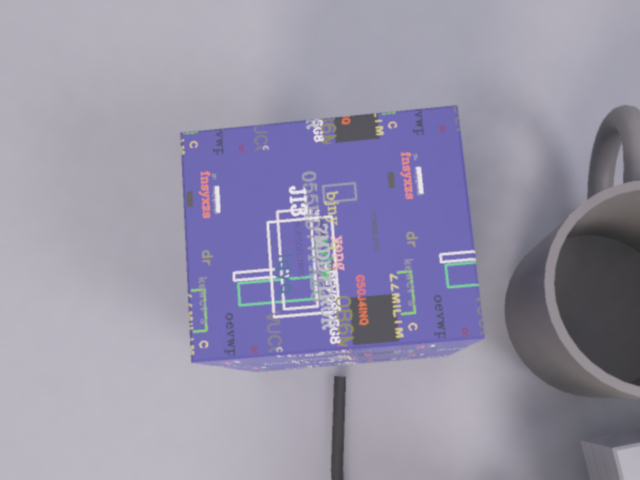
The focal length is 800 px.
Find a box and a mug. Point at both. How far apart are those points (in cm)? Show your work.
Box: pixel (329, 242), depth ≈ 22.1 cm
Mug: pixel (587, 280), depth ≈ 32.8 cm
Gap across the image ≈ 10.8 cm
Depth gap = 32.8 − 22.1 = 10.7 cm
Straight-line distance = √(gap across the image² + depth gap²) = √(10.8² + 10.7²) = 15.2 cm
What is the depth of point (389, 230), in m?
0.221
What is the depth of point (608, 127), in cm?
29.4
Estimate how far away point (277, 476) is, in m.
0.326
